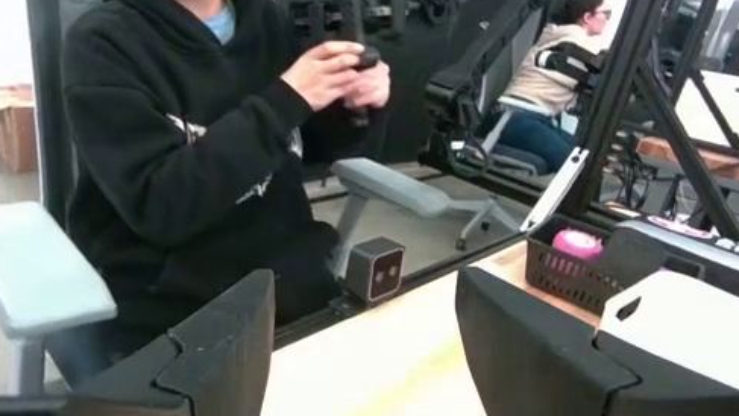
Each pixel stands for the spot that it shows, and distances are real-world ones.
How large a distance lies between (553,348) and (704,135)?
6.333 feet

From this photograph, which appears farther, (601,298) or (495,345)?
(601,298)

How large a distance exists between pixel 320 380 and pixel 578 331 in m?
0.321

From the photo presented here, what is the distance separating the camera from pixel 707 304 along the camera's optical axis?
0.408m

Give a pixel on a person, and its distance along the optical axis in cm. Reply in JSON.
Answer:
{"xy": [196, 125], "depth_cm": 58.8}

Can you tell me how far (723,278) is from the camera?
522mm

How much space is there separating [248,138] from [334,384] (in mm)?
294

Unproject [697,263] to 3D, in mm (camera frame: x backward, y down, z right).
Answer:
(-532, 57, 336)

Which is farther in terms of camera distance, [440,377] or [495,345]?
[440,377]

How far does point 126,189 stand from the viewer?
0.525 m

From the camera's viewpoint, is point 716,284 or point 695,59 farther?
point 695,59

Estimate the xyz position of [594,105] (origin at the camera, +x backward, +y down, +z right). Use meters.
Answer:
(-0.722, -0.144, 0.314)

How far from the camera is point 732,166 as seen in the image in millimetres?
1452

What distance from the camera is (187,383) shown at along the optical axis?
59 mm

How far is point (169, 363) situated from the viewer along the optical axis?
0.207 ft

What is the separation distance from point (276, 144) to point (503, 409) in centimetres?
50.0

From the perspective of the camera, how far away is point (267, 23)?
2.128 ft

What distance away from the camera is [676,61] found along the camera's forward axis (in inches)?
63.80
